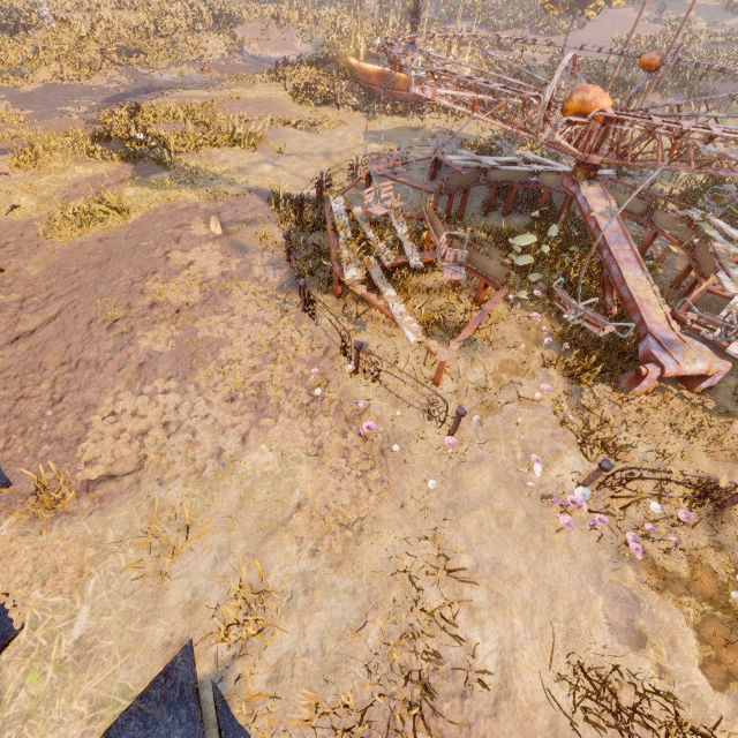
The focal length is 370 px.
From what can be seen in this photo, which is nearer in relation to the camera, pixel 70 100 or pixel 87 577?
pixel 87 577

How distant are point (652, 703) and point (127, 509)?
6578 millimetres

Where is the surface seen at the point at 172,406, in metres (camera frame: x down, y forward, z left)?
(0.60, 5.93, 3.16)

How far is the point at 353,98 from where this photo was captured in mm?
21562

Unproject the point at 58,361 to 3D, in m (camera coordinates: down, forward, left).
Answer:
(-0.14, 6.66, 5.61)

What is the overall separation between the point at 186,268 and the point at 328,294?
3323 mm

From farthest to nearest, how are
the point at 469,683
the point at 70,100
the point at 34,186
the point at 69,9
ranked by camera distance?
the point at 69,9 → the point at 70,100 → the point at 34,186 → the point at 469,683

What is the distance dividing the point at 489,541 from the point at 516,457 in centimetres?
143

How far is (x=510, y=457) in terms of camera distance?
5699 mm

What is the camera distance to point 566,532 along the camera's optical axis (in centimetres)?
498

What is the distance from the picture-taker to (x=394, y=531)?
478cm

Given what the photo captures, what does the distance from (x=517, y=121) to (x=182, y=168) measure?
17.7 meters

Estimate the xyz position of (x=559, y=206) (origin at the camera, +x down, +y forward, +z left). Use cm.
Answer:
(-595, 1356, -701)

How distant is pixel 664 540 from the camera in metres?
4.68

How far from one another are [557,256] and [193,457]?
9.76 metres

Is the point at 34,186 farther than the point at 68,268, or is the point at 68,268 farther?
the point at 34,186

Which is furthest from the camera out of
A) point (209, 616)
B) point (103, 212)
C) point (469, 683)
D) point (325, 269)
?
point (103, 212)

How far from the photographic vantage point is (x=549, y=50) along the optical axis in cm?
3291

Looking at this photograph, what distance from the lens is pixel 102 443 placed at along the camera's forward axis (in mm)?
5602

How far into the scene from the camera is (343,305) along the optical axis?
314 inches

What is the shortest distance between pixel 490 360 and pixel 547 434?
68.6 inches

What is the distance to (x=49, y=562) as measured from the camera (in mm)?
4488
